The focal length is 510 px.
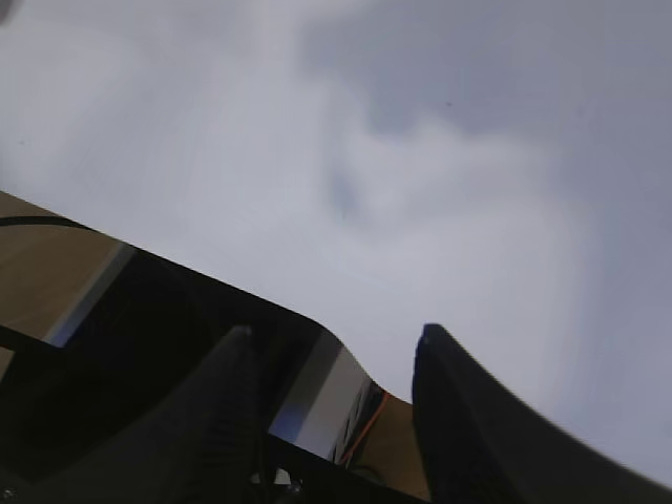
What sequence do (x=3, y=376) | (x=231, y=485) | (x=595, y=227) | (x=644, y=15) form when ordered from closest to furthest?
(x=231, y=485), (x=644, y=15), (x=595, y=227), (x=3, y=376)

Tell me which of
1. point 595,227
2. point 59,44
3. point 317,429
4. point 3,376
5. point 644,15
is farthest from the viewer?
point 317,429

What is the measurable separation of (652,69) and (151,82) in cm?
23.3

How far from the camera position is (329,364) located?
65.2 cm

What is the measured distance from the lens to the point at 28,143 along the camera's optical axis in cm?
29.1

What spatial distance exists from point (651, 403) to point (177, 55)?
0.292 metres

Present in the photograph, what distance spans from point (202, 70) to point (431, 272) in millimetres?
154

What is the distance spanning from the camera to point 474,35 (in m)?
0.229

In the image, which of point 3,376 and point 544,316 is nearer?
point 544,316

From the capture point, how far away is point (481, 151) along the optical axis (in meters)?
0.242

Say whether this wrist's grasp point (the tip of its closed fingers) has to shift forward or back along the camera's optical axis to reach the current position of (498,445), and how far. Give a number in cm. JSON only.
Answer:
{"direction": "back", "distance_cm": 4.9}

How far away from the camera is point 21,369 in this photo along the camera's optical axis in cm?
49.4

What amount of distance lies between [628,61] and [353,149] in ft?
0.407

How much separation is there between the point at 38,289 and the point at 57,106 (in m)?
1.221

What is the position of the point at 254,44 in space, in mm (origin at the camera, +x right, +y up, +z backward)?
(-40, 91, -250)

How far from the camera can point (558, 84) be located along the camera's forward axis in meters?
0.227

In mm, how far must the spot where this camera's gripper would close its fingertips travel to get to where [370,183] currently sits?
146

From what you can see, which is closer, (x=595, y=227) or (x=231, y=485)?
(x=231, y=485)

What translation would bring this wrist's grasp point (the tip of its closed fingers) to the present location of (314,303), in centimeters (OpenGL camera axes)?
(-1.2, -1.3, -16.1)

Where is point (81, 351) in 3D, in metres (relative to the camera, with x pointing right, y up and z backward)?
(-0.249, -0.115, -0.505)

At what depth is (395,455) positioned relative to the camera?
1.154 m

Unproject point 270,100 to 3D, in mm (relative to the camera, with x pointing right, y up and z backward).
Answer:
(-34, 66, -256)

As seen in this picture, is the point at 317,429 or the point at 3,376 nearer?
the point at 3,376

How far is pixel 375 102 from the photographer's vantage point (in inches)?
9.67

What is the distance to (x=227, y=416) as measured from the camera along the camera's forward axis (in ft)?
0.297

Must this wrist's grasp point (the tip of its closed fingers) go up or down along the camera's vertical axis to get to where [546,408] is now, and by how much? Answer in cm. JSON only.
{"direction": "down", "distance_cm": 6.6}

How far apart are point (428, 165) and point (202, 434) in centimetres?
19.4
